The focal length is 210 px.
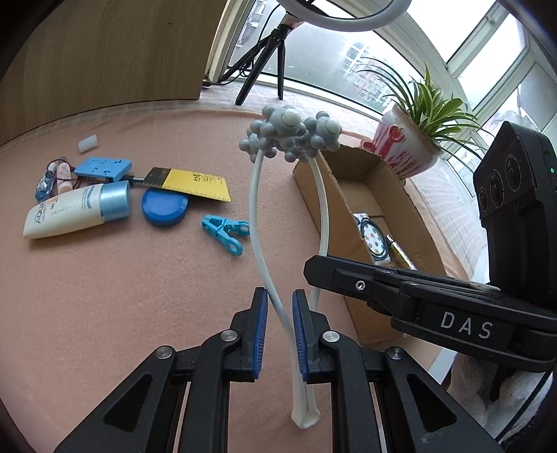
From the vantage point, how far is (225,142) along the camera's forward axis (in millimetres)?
280

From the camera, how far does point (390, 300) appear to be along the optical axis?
0.081 meters

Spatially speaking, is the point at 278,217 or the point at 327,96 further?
the point at 327,96

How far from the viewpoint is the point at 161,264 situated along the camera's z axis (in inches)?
6.71

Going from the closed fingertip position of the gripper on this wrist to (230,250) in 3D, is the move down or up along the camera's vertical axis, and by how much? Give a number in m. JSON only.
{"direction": "up", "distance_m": 0.023}

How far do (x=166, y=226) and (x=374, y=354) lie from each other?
19.8cm

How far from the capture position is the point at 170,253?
179 millimetres

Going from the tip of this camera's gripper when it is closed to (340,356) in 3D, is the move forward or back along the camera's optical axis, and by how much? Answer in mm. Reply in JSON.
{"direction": "back", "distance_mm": 65}

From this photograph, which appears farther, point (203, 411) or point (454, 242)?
point (454, 242)

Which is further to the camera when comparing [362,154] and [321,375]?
[362,154]

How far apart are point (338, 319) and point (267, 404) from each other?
11.7cm

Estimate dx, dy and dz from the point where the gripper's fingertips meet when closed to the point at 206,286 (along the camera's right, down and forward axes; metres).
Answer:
(-0.064, 0.009, 0.049)

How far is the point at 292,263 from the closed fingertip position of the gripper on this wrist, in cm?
9.8

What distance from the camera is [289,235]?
0.800 feet

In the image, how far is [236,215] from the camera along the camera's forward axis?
22.8 centimetres

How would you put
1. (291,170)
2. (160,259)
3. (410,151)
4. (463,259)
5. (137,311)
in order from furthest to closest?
1. (463,259)
2. (410,151)
3. (291,170)
4. (160,259)
5. (137,311)

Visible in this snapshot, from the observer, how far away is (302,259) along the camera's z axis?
0.235 meters

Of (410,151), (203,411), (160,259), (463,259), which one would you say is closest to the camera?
(203,411)

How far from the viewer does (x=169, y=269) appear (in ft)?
0.563

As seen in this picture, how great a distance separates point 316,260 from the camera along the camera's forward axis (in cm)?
12.0

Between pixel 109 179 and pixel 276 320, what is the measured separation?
0.731ft

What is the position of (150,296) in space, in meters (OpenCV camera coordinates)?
(-0.109, 0.050, 0.154)

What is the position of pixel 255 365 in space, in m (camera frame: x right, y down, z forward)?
(-0.008, 0.044, 0.065)

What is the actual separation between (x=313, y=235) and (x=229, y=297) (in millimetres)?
127

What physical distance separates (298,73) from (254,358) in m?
0.660

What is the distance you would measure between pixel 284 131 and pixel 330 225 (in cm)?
15.3

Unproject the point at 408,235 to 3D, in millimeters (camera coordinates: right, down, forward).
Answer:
(209, -3, 304)
